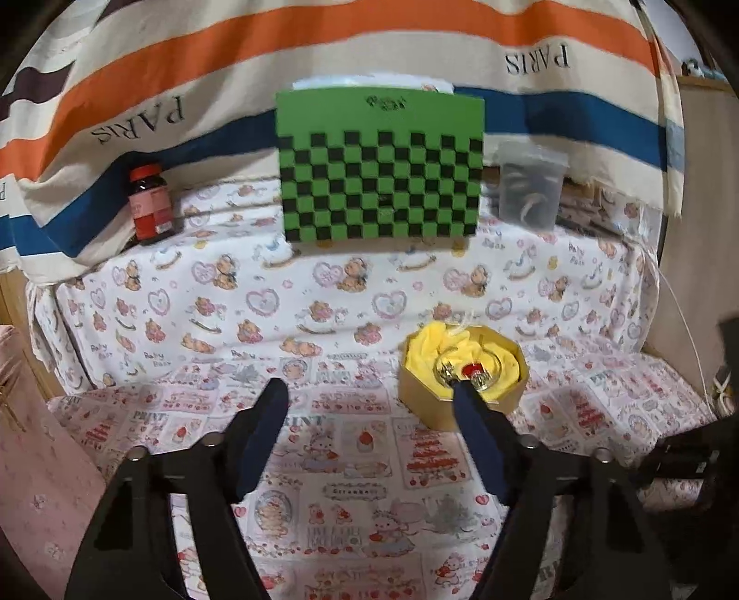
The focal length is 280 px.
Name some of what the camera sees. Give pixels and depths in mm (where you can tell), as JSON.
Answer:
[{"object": "red stone", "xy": [472, 369], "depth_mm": 266}, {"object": "red bottle", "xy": [150, 203], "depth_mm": 250}, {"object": "clear plastic tub", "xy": [531, 185]}, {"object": "round gold cardboard box", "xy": [427, 409], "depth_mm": 220}]

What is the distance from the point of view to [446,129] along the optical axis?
19.3 cm

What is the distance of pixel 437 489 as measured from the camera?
0.17 meters

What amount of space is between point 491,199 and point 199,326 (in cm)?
41.3

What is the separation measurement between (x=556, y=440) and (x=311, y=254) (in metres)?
0.29

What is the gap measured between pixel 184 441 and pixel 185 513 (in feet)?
0.25

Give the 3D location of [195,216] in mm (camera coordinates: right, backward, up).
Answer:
(-232, -318, 123)

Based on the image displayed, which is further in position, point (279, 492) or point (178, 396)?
point (178, 396)

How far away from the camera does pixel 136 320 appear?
26.6cm

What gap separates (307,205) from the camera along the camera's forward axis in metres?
0.22

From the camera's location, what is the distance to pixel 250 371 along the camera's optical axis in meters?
0.29

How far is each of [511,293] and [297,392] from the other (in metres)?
0.26

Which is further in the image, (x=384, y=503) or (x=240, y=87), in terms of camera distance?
(x=240, y=87)

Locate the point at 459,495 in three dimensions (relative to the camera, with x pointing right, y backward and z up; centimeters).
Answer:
(6.6, -16.3, -13.5)

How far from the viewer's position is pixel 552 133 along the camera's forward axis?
25.5cm

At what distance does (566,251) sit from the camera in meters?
0.28

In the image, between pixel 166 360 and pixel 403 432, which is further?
pixel 166 360

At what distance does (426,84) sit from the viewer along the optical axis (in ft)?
0.66
